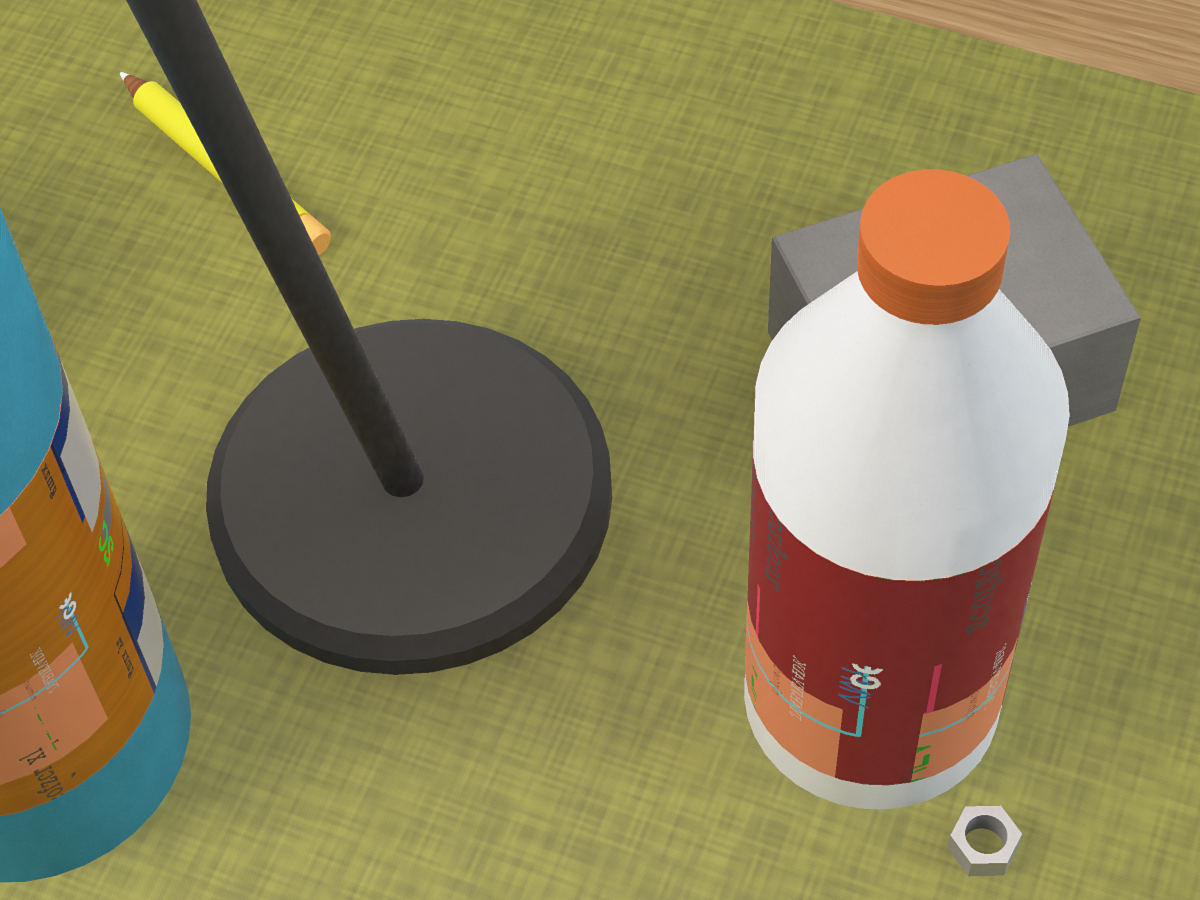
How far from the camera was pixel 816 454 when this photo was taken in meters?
0.497

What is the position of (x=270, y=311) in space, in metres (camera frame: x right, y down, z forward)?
(-0.102, -0.043, 0.711)

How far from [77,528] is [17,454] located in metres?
0.042

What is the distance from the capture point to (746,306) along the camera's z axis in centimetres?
70.6

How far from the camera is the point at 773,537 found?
1.743 feet

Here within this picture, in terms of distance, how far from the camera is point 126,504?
674 millimetres

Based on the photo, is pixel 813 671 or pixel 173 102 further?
pixel 173 102

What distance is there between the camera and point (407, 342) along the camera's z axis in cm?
68.0

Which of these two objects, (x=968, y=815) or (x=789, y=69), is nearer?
(x=968, y=815)

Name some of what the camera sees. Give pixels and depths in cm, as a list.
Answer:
- bottle (898, 503): 49.2 cm

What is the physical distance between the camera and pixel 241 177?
483mm

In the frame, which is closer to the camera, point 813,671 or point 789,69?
point 813,671

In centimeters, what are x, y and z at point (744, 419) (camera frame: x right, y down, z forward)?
(4.3, -0.9, 68.3)

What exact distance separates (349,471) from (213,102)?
0.701 feet

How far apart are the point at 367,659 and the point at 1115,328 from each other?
226mm

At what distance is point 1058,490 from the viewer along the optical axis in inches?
26.19

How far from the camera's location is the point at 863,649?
21.31 inches

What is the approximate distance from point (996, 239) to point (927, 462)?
0.173 ft
